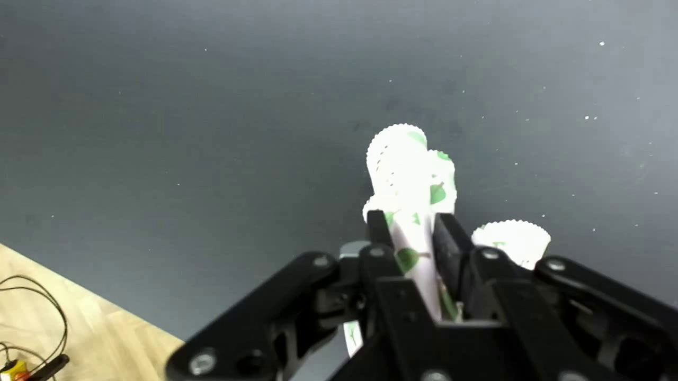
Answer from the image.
depth at the kitchen towel at column 402, row 182 (mm):
184
the point at column 291, row 151 distance from the kitchen towel at column 402, row 182 (mm):
231
distance from camera to the point at column 560, row 115 (mm):
341
range to the point at column 614, row 136 (mm):
337
the point at column 264, row 177 camera depth (mm):
411
camera-to-point at column 351, row 183 distance (mm):
394
